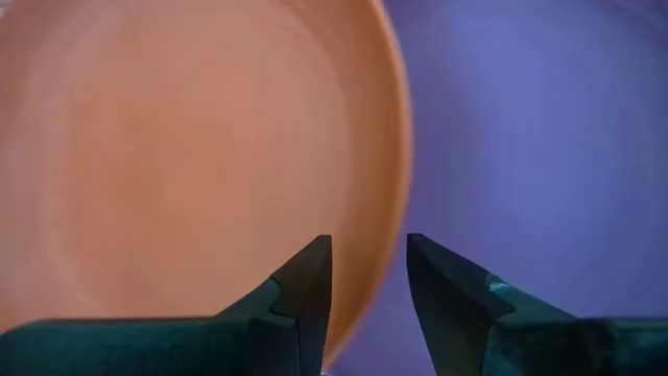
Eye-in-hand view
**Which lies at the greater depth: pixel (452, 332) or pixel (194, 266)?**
pixel (194, 266)

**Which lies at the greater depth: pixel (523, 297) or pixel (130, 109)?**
pixel (130, 109)

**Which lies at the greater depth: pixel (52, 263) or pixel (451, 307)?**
pixel (52, 263)

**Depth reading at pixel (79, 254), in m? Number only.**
0.169

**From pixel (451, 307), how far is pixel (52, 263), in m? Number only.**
0.191

